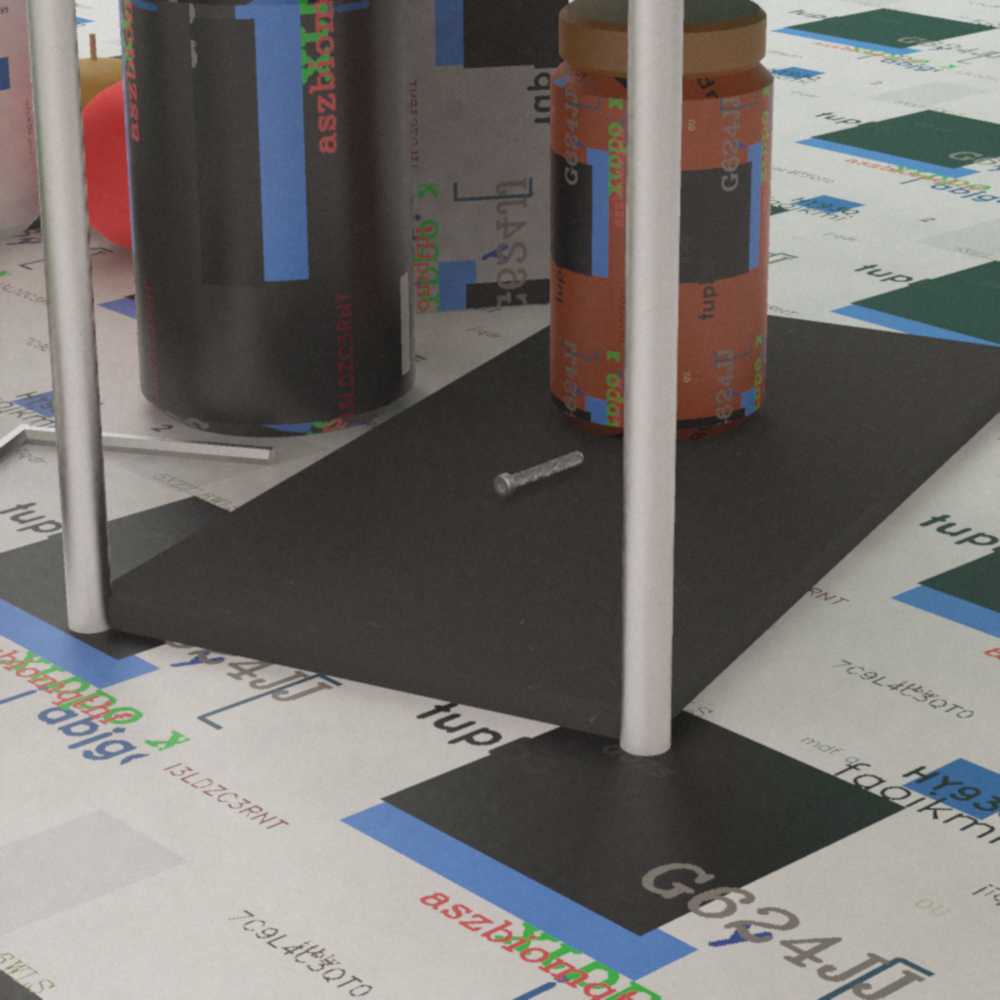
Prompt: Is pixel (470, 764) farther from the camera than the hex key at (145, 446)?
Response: nope

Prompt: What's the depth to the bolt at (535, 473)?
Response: 73.9 cm

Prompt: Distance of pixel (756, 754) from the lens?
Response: 60.2 cm

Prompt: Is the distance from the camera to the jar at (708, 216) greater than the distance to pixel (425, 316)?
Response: nope

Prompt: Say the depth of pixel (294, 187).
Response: 77.3 cm

